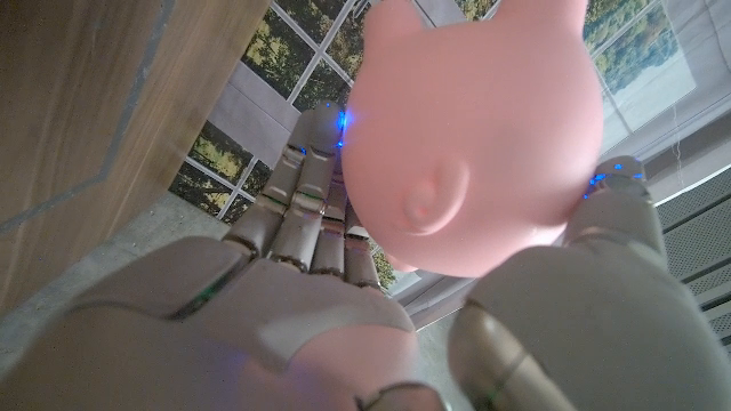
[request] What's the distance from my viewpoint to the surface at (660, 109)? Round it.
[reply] Seen from the camera, the surface at (660, 109) lies at a depth of 52 centimetres.
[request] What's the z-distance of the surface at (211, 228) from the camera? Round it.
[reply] The distance from the camera to the surface at (211, 228) comes out to 64 centimetres.
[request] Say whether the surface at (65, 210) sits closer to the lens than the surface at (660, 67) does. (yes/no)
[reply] yes
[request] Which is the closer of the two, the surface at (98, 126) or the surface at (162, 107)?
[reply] Looking at the surface at (98, 126) and the surface at (162, 107), the camera sits closer to the surface at (98, 126).
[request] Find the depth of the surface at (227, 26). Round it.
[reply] Looking through the camera, the surface at (227, 26) is about 36 centimetres away.
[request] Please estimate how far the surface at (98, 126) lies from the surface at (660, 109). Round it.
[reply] The surface at (660, 109) lies at a distance from the surface at (98, 126) of about 91 centimetres.
